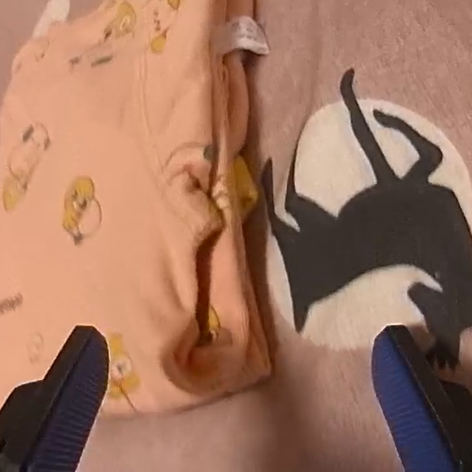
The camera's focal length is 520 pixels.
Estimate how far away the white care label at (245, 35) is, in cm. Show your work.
Actual size ~ 2.0 cm
Edge pixels: (214, 36), (264, 35)
Size in the image = sqrt((264 - 214)**2 + (36 - 35)**2) = 50 px
Depth = focal length * actual size / size in the image = 520 * 2.0 / 50 = 20.8 cm
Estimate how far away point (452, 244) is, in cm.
11.9
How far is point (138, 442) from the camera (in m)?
0.160
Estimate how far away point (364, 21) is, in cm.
16.4
